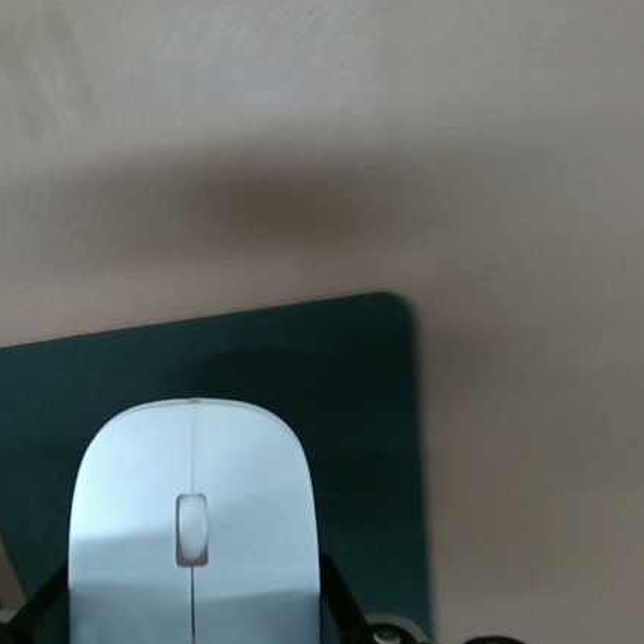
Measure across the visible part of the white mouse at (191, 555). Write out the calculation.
Actual size ≈ 5.7 cm
Edges: (69, 555), (318, 555)
Size in the image = 318 - 69 = 249 px
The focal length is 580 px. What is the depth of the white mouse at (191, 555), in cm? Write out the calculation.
Depth = focal length · actual size / size in the image = 580 · 5.7 / 249 = 13.3 cm
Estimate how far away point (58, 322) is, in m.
0.193
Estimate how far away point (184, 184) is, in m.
0.173
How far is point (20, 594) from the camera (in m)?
0.241
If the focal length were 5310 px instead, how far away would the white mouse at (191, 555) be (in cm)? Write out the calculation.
Depth = focal length · actual size / size in the image = 5310 · 5.7 / 249 = 121.6 cm
